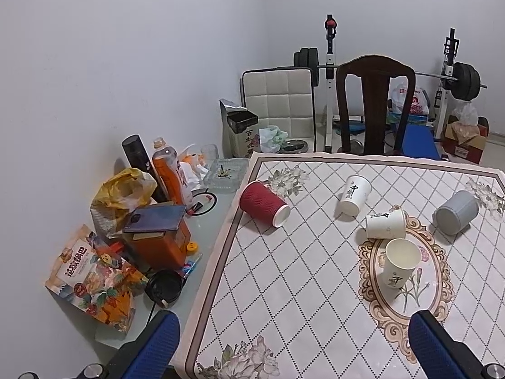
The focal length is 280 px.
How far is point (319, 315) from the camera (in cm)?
52.6
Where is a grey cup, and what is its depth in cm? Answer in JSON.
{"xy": [454, 212], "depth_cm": 57.7}
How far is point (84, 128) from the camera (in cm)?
48.1
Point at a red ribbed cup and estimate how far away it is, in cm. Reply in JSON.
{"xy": [264, 204], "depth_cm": 66.0}
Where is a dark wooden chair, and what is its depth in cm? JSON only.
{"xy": [374, 103], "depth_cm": 129.4}
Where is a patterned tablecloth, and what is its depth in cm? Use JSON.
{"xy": [290, 308], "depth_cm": 54.0}
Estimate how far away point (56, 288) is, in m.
0.415
